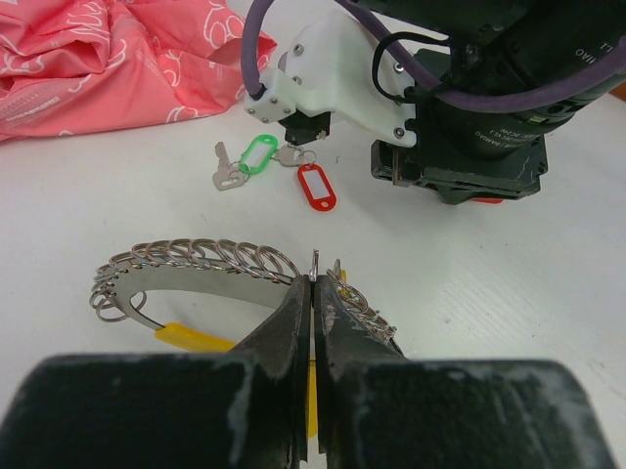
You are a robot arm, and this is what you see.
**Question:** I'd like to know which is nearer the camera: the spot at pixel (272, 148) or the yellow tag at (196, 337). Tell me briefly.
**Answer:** It looks like the yellow tag at (196, 337) is nearer.

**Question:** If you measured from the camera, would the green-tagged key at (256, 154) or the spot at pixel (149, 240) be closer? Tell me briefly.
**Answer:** The spot at pixel (149, 240) is nearer.

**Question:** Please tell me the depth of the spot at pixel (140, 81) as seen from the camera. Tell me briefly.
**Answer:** The depth is 327 mm.

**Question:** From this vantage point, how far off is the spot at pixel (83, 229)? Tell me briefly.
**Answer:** Estimated at 278 mm.

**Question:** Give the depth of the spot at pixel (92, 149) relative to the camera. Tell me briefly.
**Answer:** Around 319 mm.

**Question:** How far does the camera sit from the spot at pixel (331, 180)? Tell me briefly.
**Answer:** About 315 mm.

